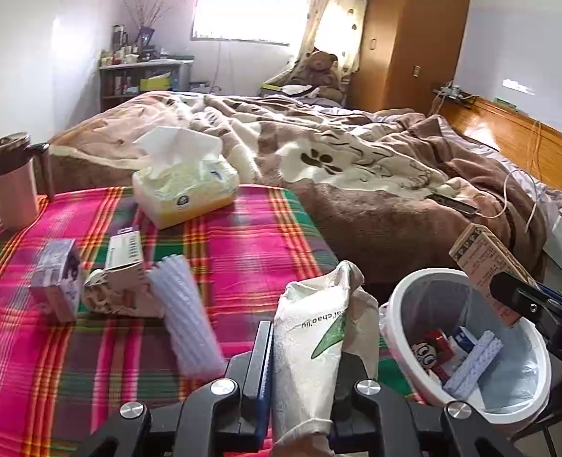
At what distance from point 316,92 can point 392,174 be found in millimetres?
1736

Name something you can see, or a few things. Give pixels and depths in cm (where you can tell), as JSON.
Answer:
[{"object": "checked tablecloth", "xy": [9, 373]}, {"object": "mug", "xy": [10, 180]}, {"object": "ridged plastic sleeve", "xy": [186, 319], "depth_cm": 22.0}, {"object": "tissue pack", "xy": [186, 188], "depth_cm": 38.2}, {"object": "crumpled paper bag", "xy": [325, 349], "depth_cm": 8.8}]

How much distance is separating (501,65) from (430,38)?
1.873 feet

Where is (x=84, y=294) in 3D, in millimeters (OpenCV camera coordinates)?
(-188, 59, 237)

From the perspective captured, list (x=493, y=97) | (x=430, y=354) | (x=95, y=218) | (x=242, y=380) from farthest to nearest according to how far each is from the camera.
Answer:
(x=493, y=97), (x=95, y=218), (x=430, y=354), (x=242, y=380)

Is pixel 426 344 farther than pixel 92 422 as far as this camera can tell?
Yes

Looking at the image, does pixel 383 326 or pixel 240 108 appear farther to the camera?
pixel 240 108

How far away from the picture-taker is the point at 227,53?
235.8 centimetres

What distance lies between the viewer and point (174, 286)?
0.782 feet

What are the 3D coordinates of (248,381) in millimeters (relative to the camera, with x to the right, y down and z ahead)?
(-10, 44, 78)

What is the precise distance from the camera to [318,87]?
2.390 meters

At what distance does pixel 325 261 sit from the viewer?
367 millimetres

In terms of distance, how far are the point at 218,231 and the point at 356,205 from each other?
1.292 feet

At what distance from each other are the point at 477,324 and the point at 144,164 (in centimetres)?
76.8

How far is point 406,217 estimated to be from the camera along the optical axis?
26.12 inches

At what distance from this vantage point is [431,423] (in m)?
0.059

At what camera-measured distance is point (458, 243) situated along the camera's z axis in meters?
0.183

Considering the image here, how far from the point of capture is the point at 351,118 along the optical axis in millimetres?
1572
